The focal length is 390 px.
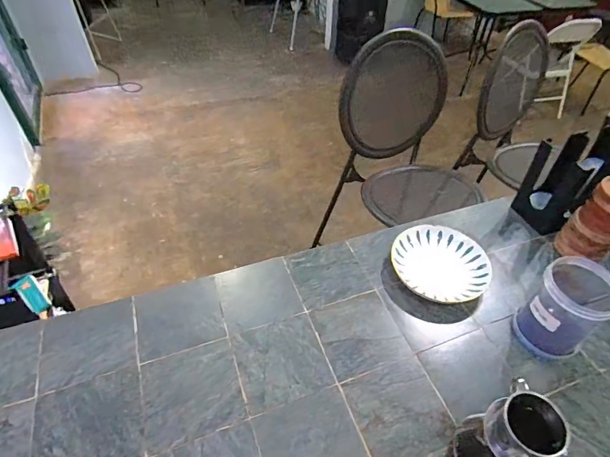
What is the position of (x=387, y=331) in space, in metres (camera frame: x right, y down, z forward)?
(0.157, 0.195, 0.734)

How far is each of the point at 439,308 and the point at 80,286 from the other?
1912 millimetres

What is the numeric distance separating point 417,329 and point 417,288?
0.09 metres

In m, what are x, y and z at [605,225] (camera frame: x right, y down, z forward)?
(0.664, -0.006, 0.829)

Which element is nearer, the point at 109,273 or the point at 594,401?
the point at 594,401

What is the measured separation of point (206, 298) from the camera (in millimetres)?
777

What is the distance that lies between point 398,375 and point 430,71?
3.332 feet

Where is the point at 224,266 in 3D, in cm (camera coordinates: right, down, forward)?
(-40.5, 19.3, 201.9)

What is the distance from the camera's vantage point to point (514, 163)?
1473 mm

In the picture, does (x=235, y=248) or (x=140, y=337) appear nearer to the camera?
(x=140, y=337)

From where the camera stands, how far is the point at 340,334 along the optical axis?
0.73m

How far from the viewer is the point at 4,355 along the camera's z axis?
694 millimetres

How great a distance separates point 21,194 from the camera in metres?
2.19

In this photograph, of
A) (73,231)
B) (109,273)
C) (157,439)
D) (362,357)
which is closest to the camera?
(157,439)

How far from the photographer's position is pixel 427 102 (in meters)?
1.32

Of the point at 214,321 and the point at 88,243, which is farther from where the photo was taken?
the point at 88,243

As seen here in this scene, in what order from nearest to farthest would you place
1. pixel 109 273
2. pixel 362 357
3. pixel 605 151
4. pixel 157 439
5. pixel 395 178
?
pixel 157 439 < pixel 362 357 < pixel 605 151 < pixel 395 178 < pixel 109 273

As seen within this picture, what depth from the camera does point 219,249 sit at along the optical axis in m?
2.24

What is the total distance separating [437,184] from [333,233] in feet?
2.55

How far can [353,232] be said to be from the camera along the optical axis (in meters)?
2.35

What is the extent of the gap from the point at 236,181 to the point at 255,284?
6.228 ft

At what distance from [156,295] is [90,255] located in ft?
5.59

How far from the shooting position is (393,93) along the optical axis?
4.170 ft
